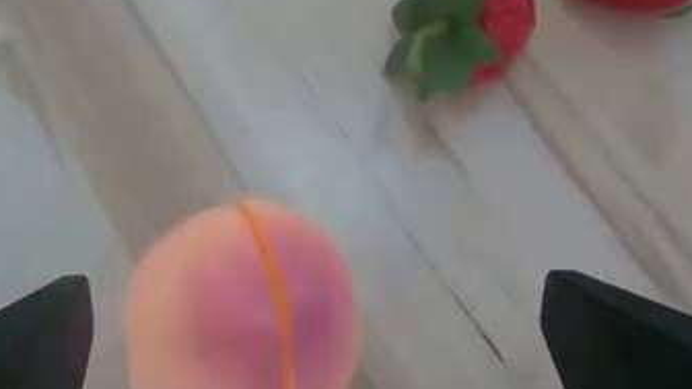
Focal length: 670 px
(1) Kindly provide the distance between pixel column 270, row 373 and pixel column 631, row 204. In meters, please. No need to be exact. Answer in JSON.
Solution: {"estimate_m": 0.12}
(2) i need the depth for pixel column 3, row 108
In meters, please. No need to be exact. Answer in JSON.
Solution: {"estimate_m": 0.18}
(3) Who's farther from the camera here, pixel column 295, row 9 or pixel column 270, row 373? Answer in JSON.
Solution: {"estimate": "pixel column 295, row 9"}
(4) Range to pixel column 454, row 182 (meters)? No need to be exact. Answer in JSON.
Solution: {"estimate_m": 0.19}
